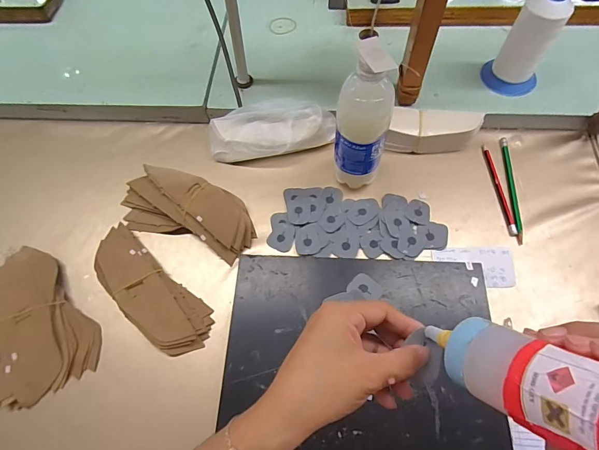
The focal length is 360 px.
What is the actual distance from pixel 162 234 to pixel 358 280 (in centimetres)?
27.5

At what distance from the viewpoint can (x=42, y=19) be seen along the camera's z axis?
25.74 inches

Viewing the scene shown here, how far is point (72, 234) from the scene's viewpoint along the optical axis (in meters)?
0.509

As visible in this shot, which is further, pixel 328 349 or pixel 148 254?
pixel 148 254

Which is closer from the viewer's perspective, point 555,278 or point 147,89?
point 555,278

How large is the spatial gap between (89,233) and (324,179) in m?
0.342

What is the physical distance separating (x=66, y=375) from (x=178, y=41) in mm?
555

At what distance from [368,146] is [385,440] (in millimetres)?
321

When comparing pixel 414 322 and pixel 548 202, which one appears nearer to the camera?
pixel 414 322

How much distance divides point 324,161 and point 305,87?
136 millimetres

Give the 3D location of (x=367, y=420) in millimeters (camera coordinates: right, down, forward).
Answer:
(71, 204, 379)

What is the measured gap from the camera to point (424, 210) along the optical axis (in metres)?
0.503

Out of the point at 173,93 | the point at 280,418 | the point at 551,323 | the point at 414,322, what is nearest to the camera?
the point at 280,418

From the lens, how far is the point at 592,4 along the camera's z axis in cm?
58.3

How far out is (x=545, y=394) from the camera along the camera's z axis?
0.170 m

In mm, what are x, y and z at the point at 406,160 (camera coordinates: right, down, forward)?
(159, -96, 538)

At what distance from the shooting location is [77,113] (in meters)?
0.593

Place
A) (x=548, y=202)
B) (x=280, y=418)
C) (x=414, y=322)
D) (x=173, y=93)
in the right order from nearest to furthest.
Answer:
(x=280, y=418) → (x=414, y=322) → (x=548, y=202) → (x=173, y=93)

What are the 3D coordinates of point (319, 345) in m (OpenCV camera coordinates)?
(0.014, 0.080, 0.241)

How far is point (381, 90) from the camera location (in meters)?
0.386

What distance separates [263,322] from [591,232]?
17.52 inches

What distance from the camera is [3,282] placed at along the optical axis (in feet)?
1.531

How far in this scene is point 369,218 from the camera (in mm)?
497
